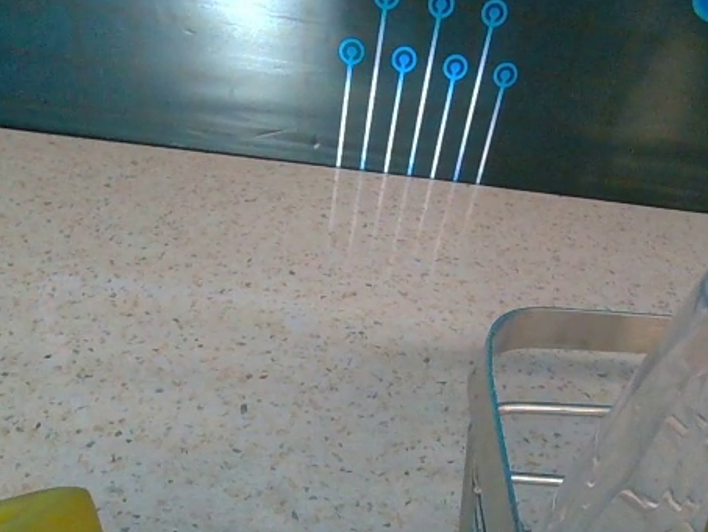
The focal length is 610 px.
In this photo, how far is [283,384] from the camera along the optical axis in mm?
282

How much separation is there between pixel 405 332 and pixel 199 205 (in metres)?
0.166

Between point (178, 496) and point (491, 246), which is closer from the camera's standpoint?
point (178, 496)

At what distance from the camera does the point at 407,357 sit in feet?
1.005

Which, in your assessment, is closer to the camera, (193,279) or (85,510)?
(85,510)

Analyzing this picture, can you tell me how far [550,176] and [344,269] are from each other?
0.212 metres

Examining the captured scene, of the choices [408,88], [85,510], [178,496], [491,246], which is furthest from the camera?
[408,88]

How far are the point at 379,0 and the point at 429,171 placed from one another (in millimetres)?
128

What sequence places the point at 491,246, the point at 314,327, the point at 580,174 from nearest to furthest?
the point at 314,327 → the point at 491,246 → the point at 580,174

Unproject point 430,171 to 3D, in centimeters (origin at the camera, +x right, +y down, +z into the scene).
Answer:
(6.0, -7.3, 47.6)

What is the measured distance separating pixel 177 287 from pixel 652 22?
36.0 centimetres

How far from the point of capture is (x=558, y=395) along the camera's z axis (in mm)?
296

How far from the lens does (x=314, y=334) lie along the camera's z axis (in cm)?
31.3

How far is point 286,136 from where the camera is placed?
0.461 meters

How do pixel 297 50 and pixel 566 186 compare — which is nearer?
pixel 297 50

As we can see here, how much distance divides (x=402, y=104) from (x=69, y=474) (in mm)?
325

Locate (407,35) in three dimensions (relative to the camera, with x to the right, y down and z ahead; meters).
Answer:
(0.037, -0.157, 0.422)

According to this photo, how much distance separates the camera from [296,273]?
0.354 m

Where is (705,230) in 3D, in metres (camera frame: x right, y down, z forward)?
(0.280, -0.028, 0.468)

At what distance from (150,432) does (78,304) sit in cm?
9.4

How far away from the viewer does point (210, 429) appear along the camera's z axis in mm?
256

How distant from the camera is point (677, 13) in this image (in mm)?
413

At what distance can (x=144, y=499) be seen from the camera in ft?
0.741
